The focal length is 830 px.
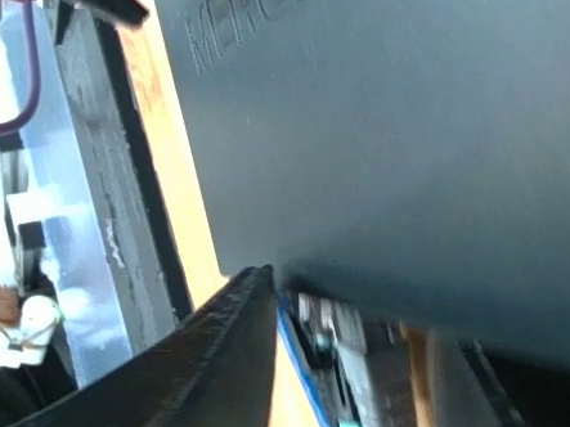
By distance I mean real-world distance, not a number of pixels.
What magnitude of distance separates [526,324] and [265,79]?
0.066m

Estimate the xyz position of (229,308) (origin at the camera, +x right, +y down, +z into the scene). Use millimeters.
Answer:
(-8, 14, 121)

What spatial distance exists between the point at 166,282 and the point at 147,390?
0.298 meters

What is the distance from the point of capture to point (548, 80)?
6.6cm

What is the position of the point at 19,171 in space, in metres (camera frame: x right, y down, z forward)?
(-0.286, -0.046, 0.933)

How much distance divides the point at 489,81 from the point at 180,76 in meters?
0.116

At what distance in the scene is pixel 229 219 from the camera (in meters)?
0.173

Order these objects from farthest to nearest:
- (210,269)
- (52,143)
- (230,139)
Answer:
(52,143) → (210,269) → (230,139)

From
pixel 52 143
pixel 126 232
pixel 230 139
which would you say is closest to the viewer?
pixel 230 139

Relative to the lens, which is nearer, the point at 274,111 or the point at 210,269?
the point at 274,111

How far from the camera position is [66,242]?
0.696m

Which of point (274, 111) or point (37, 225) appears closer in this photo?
point (274, 111)

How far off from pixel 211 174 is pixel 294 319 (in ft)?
0.126

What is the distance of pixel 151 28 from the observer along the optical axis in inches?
12.46

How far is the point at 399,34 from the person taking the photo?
0.087 meters

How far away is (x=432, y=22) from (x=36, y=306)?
95.2 cm

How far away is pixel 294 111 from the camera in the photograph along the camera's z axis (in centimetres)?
12.2

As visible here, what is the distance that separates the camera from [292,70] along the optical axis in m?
0.119

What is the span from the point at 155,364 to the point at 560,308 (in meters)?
0.048

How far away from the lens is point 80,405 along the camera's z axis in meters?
0.088

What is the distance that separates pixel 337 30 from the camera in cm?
10.1

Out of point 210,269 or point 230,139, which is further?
point 210,269

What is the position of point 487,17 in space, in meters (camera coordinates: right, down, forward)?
(0.018, -0.017, 0.071)
